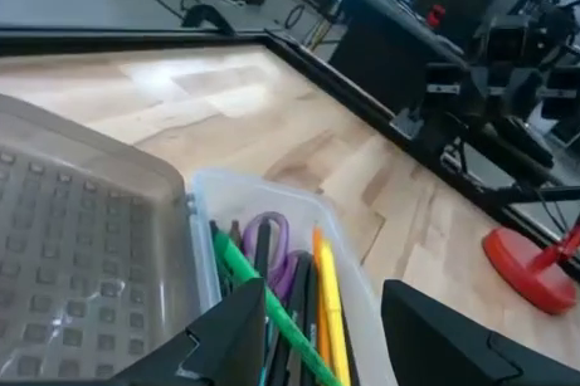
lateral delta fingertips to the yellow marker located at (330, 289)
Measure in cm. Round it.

right 2 cm

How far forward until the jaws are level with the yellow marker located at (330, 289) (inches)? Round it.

approximately 7 in

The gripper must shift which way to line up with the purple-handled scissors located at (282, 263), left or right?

left

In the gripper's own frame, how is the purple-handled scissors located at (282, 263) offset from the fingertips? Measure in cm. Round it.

left 2 cm, down 8 cm, forward 20 cm

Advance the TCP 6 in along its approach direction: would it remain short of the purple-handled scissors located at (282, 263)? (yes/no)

yes

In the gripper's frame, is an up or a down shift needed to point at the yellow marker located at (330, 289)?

down

